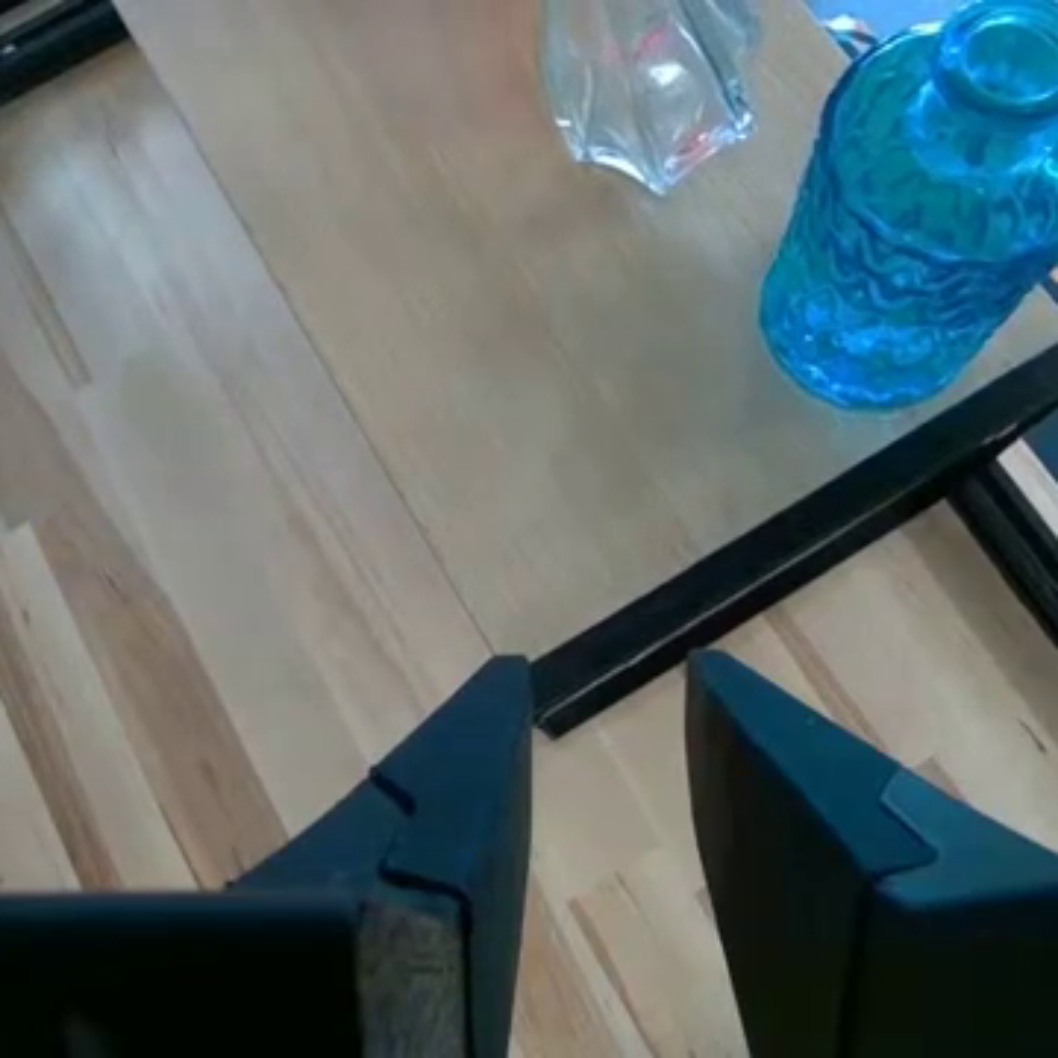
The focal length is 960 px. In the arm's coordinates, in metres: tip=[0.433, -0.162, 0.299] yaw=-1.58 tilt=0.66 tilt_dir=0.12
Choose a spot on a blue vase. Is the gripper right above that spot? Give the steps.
Blue vase: at (965, 151)
Where the gripper would land: (616, 785)
Error right in the image ≈ 0.073 m
Error up in the image ≈ 0.114 m
Image right, in the arm's axes = (cos(yaw), sin(yaw)) = (cos(-1.58), sin(-1.58)) = (-0.009, -1.000)
Image up, in the arm's axes = (-sin(yaw), cos(yaw)) = (1.000, -0.009)
Move = error right × image right + error up × image up = 0.073 × (-0.009, -1.000) + 0.114 × (1.000, -0.009) = (0.113, -0.074) m
New position = tip + move = (0.433, -0.162) + (0.113, -0.074) = (0.546, -0.236) m
Distance to move = √(0.113² + (-0.074)²) = 0.135 m
Lined up (within 0.02 m)? 0.135 ≥ 0.02, so no
